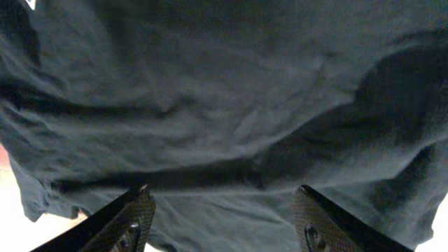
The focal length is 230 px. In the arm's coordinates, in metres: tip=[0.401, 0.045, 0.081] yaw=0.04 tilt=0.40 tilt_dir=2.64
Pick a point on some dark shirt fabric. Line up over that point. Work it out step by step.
Dark shirt fabric: at (227, 101)
Going straight down, the gripper lands at: (261, 145)
Offset right in the picture: about -0.028 m
Offset up in the picture: about 0.033 m
Picture right, in the arm's axes = (cos(yaw), sin(yaw)) = (cos(0.04), sin(0.04)) = (0.999, 0.040)
Picture up, in the arm's axes = (-sin(yaw), cos(yaw)) = (-0.040, 0.999)
Move = offset right * picture right + offset up * picture up = -0.028 * (0.999, 0.040) + 0.033 * (-0.040, 0.999) = (-0.029, 0.032) m
New position = tip + move = (0.401, 0.045) + (-0.029, 0.032) = (0.372, 0.077) m
Distance to move = sqrt((-0.029)^2 + 0.032^2) = 0.043 m
Lined up before the move (within 0.02 m)? 0.043 >= 0.02, so no
